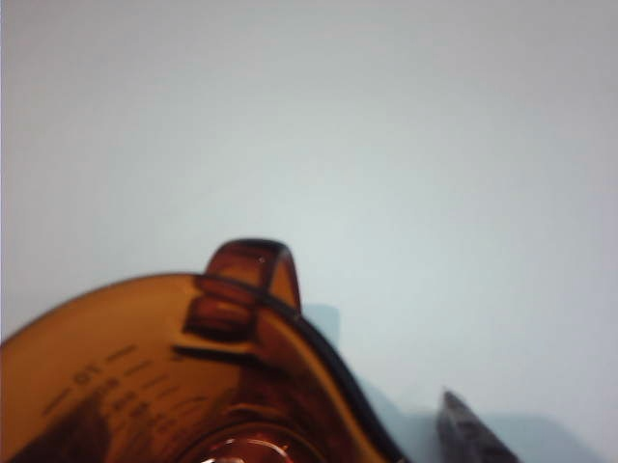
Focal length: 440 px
[request] What's the camera depth reading for pixel (434, 176), in mm? Reply in plain English.
[reply] Looks like 153 mm.
[request] dist pixel (263, 74) to pixel (393, 315), in mm? Reply in plain English.
[reply] Just about 133 mm.
[request] Please determine whether pixel (101, 112) is closer to the camera than pixel (393, 315).
[reply] No.
[request] What depth does the camera see pixel (529, 420) at, in mm? Reply in plain English.
[reply] I'd say 104 mm.
[request] Tell me the distance from the camera to pixel (557, 60). Report lengths in mm. Reply in plain English.
[reply] I'd say 183 mm.
[request] Is pixel (459, 56) at less than 80 mm from the camera?
[reply] No.
